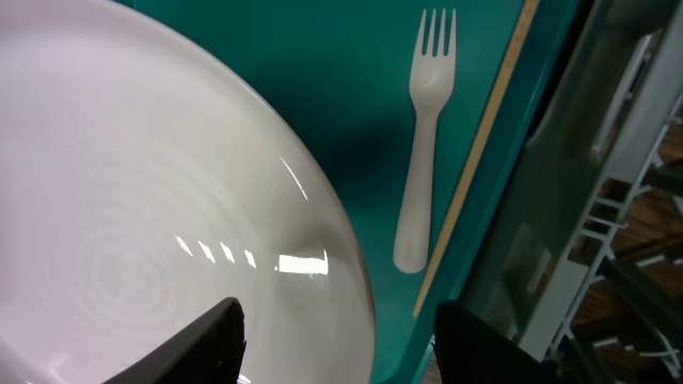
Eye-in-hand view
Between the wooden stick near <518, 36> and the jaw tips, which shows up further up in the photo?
the wooden stick near <518, 36>
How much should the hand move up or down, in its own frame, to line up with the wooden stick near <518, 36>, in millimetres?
70 millimetres up
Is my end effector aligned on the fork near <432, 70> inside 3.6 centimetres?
no
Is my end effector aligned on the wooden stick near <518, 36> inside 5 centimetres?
no
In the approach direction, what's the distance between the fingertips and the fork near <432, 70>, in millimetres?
139 millimetres
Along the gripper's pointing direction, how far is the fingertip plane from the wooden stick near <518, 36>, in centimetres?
13.2 centimetres
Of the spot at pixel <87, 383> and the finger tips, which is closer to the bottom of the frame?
the spot at pixel <87, 383>
